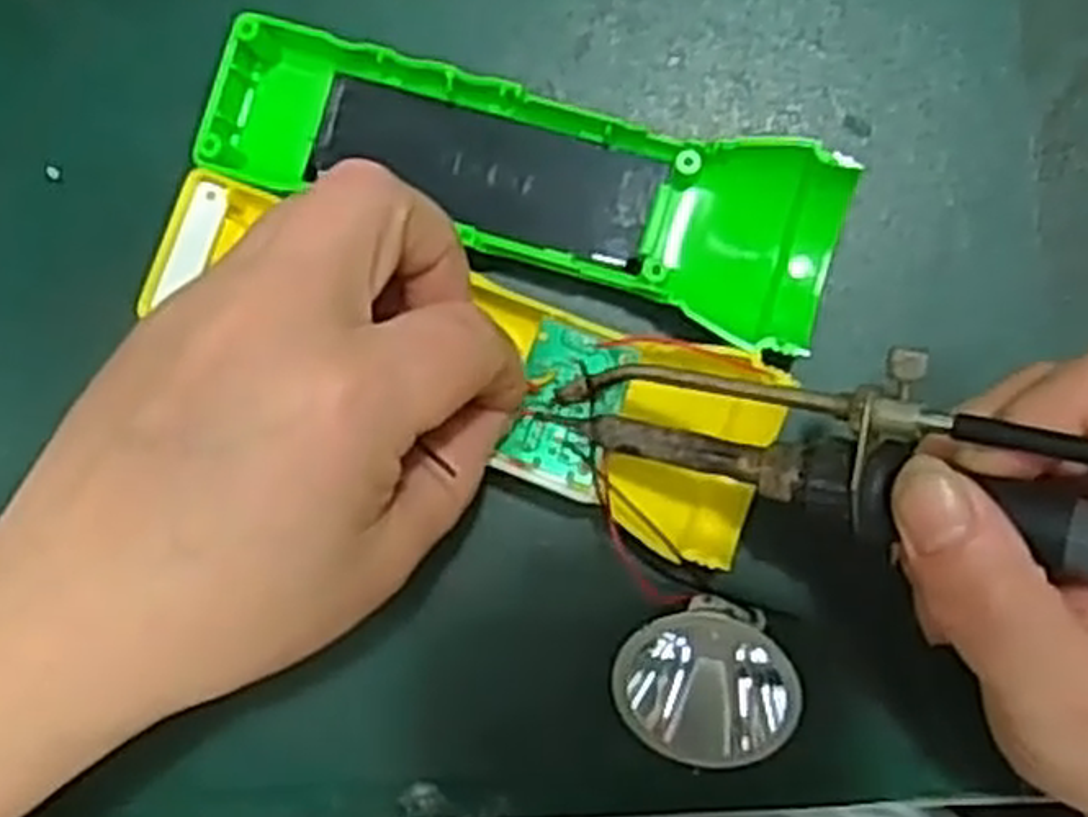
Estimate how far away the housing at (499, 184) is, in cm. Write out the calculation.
Edges: (213, 83), (833, 260)
Actual size ~ 16.7 cm
Apparent size = sqrt((833 - 213)**2 + (260 - 83)**2) = 645 px
Focal length ~ 1220 px
Depth = focal length * actual size / apparent size = 1220 * 16.7 / 645 = 31.6 cm
